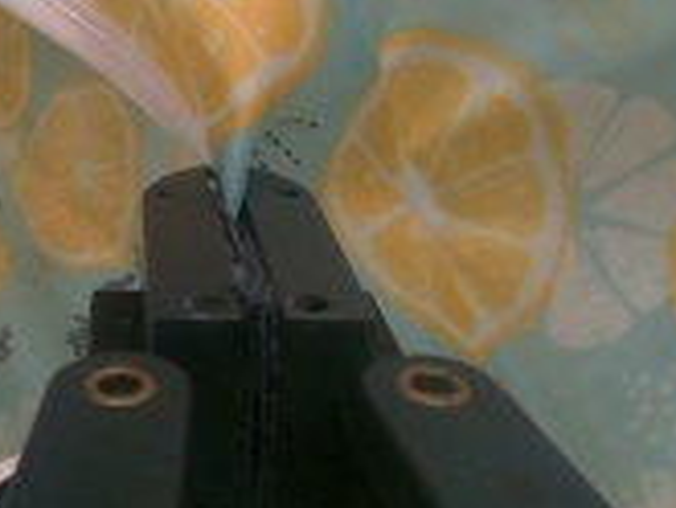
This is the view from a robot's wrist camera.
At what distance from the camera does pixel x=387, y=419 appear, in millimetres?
69 millimetres

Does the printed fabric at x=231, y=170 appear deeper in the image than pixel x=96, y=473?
Yes

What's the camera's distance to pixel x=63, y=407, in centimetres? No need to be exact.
7 centimetres

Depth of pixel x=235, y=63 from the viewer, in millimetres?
114 millimetres

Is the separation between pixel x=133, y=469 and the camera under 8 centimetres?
Yes

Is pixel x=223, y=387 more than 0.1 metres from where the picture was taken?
No

